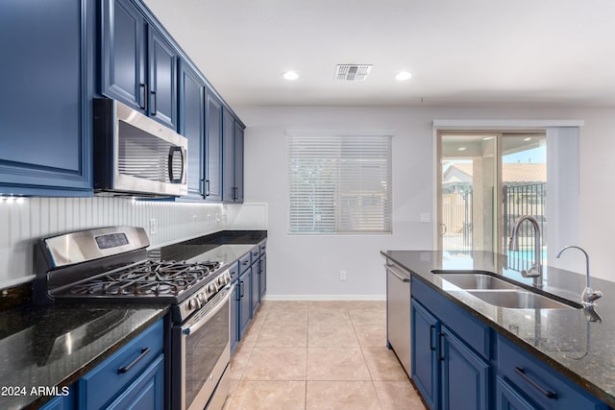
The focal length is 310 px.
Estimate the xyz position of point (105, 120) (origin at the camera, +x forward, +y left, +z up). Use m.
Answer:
(1.31, 0.86, 0.36)

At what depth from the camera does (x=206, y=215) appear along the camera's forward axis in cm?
362

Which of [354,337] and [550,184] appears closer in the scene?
[354,337]

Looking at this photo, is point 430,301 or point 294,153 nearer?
point 430,301

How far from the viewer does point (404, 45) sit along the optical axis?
2613 millimetres

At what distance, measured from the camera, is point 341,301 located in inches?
164

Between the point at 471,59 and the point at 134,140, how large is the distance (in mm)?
2921

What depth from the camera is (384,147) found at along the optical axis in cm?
426

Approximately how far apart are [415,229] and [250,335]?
257cm

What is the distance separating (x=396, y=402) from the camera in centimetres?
206

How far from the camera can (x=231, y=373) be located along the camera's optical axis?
241 cm

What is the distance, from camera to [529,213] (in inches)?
165

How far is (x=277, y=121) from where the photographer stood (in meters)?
4.23

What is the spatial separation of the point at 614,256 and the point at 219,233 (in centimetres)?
531

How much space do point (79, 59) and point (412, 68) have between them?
110 inches

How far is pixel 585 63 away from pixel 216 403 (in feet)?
14.0

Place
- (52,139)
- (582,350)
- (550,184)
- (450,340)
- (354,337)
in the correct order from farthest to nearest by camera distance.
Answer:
1. (550,184)
2. (354,337)
3. (450,340)
4. (52,139)
5. (582,350)

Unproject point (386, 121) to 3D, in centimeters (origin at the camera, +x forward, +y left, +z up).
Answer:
(425, -109, 115)

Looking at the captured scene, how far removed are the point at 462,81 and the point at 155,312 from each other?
3608 millimetres

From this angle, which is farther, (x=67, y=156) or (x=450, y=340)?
(x=450, y=340)

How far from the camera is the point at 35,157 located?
1006 millimetres

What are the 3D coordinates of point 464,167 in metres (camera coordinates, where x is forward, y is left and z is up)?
(4.33, -2.21, 0.53)

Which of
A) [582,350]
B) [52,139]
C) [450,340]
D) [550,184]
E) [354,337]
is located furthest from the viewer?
[550,184]
